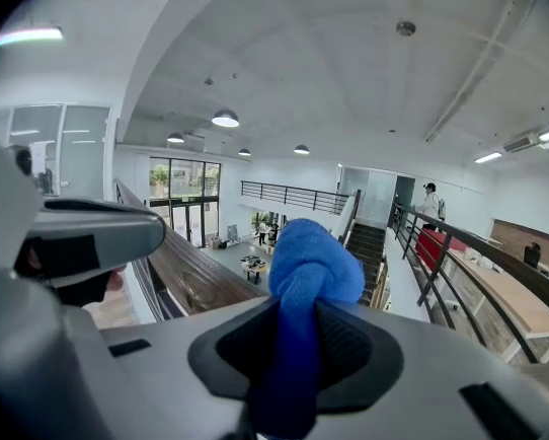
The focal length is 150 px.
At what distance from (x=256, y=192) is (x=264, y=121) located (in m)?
3.874

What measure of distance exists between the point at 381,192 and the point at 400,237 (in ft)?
12.710

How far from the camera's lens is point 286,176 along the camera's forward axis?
23.984ft

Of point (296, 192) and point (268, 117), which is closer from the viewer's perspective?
point (268, 117)

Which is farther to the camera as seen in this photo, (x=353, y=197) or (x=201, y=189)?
(x=201, y=189)

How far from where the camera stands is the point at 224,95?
139.95 inches

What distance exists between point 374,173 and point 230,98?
6.646 meters

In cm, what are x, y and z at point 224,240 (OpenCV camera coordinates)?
(-292.4, 119.3, 873.5)

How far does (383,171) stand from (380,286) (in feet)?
17.674

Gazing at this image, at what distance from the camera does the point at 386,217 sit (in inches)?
235.36

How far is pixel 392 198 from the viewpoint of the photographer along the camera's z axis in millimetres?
5773

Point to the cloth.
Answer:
(309, 267)

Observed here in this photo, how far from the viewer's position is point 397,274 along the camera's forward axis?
2.038 metres

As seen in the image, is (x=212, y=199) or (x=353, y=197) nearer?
(x=353, y=197)

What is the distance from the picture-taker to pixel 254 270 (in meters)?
5.191

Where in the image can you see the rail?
(188, 271)

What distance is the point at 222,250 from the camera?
7.978 metres

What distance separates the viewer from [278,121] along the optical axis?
512.2 cm

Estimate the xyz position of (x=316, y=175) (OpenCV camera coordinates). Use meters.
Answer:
(1.838, -1.976, 6.443)
